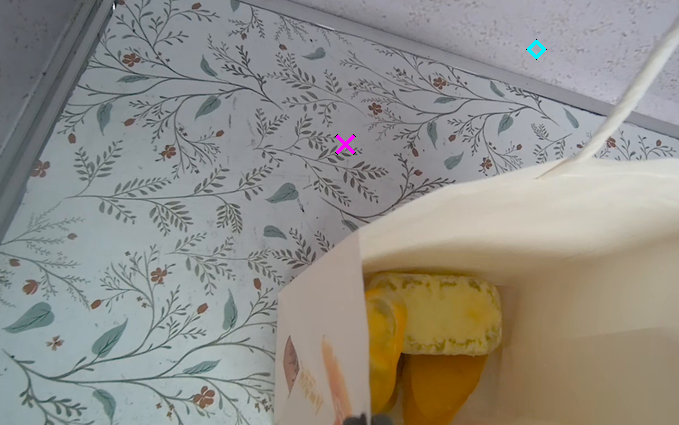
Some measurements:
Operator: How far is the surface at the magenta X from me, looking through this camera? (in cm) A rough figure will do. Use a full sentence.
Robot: The depth of the surface at the magenta X is 41 cm.
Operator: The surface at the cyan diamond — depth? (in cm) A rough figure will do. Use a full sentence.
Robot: From where the picture was taken, the surface at the cyan diamond is about 48 cm away.
